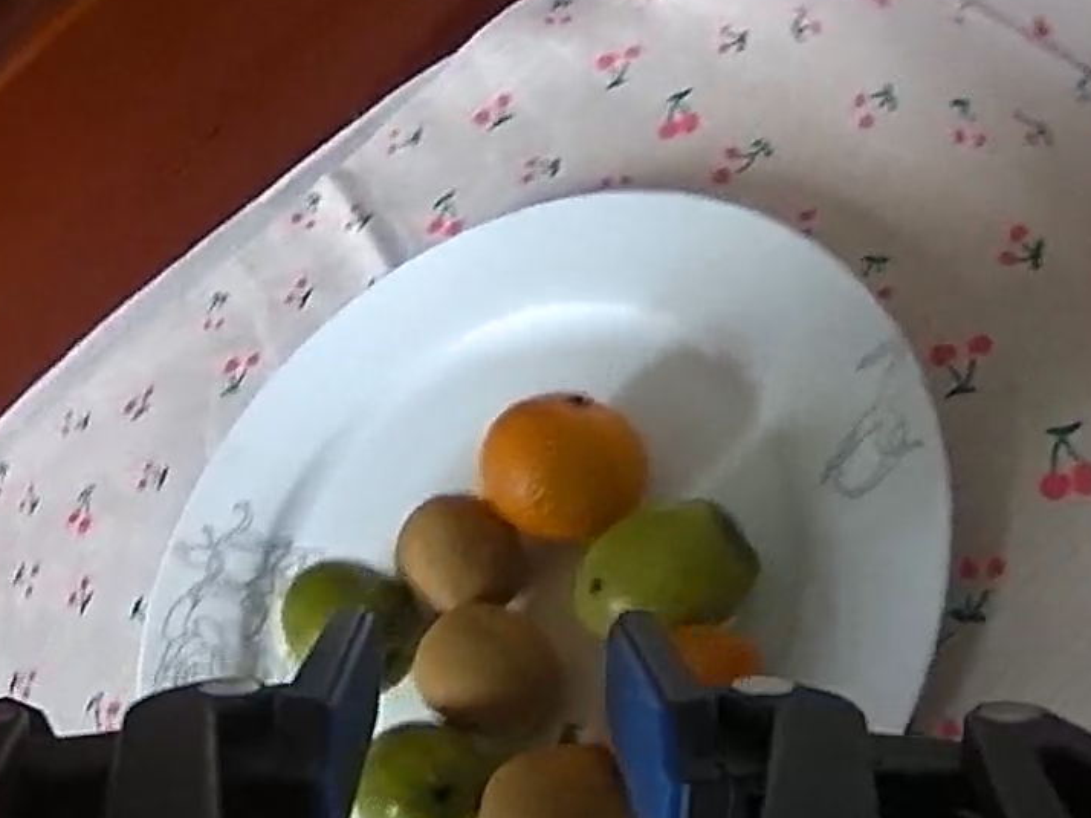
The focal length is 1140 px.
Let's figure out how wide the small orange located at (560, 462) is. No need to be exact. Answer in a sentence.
Side to side, the width of the small orange located at (560, 462) is about 0.04 m.

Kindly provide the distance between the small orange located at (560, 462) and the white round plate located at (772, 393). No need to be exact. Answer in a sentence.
The small orange located at (560, 462) and the white round plate located at (772, 393) sit about 0.05 m from each other.

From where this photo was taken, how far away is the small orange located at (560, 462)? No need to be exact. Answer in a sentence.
The photo places the small orange located at (560, 462) at a depth of 0.23 m.

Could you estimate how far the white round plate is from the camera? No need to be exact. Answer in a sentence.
The estimated depth of the white round plate from the camera is 0.24 m.

